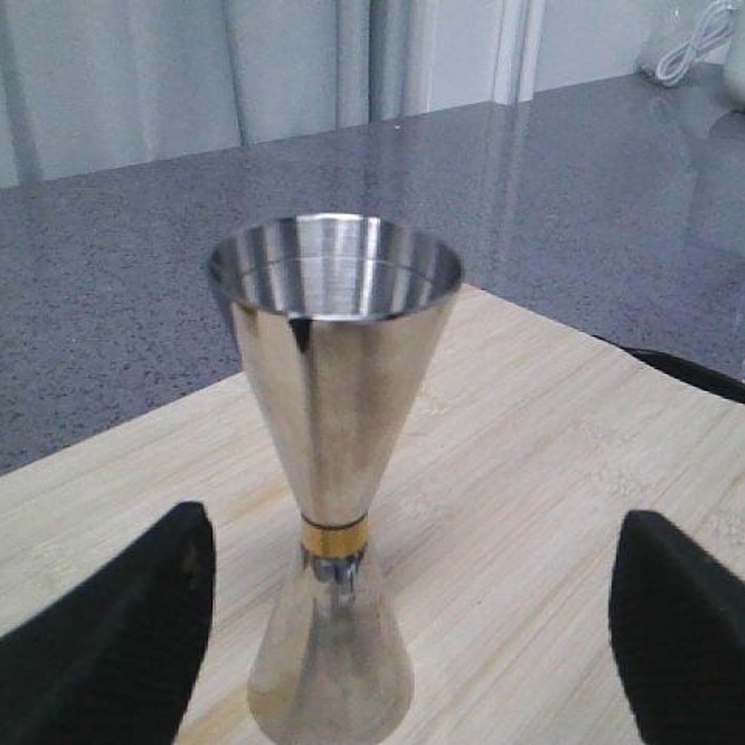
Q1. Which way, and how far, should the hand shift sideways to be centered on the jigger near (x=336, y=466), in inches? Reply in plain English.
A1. In the left-right direction, the jigger near (x=336, y=466) is displaced from the claw by 0.6 in left.

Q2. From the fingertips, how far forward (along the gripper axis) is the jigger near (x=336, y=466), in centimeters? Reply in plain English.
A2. The forward distance from the fingertips along the gripper's pointing direction to the jigger near (x=336, y=466) is 3.0 cm.

